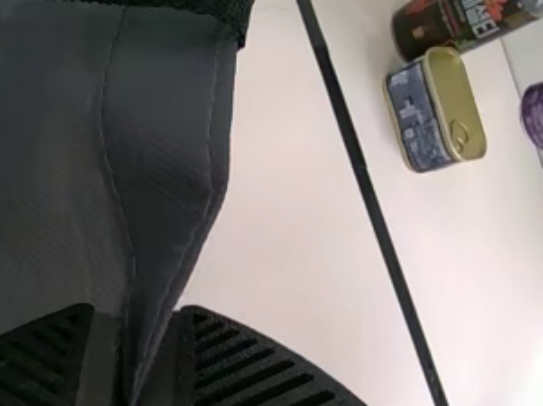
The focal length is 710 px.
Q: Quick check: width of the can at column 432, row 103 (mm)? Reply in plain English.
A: From the image, the width of the can at column 432, row 103 is estimated at 69 mm.
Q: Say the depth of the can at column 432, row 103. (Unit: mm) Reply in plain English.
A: In camera coordinates, the can at column 432, row 103 has a depth of 581 mm.
